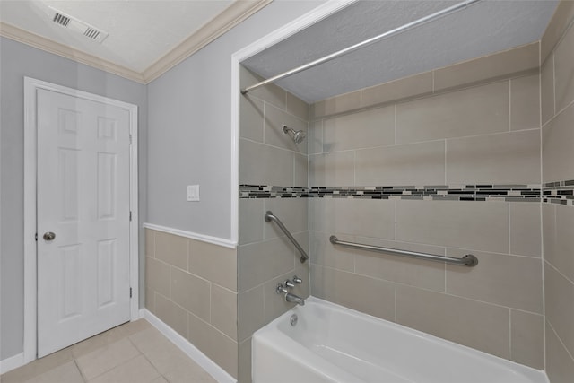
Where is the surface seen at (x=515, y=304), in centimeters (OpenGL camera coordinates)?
(122, -60, -126)

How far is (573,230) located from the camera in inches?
34.8

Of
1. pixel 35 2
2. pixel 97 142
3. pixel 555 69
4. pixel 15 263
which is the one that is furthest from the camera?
pixel 97 142

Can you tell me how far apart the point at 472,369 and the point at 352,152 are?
148cm

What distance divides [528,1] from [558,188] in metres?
0.80

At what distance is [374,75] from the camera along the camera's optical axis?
1.58m

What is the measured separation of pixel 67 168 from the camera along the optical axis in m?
1.82

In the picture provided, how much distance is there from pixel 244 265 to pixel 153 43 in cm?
174

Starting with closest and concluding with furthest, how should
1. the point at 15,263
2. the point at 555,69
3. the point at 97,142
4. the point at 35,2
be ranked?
the point at 555,69
the point at 35,2
the point at 15,263
the point at 97,142

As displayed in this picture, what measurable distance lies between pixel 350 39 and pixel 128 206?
7.28 feet

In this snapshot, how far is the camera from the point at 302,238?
195 cm

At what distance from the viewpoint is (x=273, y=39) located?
4.14 feet

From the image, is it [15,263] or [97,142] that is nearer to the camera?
[15,263]

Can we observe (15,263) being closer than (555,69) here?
No

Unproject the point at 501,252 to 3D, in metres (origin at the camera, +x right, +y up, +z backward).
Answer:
(1.17, -0.33, -1.29)

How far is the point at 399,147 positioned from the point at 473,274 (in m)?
0.88

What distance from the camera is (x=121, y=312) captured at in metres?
2.12

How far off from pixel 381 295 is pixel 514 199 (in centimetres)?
97

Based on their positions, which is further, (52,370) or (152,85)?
(152,85)

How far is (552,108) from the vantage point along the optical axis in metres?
1.07

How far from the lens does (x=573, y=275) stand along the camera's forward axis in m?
0.89

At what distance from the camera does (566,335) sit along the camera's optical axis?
0.96 metres

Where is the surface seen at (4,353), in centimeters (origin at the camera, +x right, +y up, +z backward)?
(-189, -109, -158)
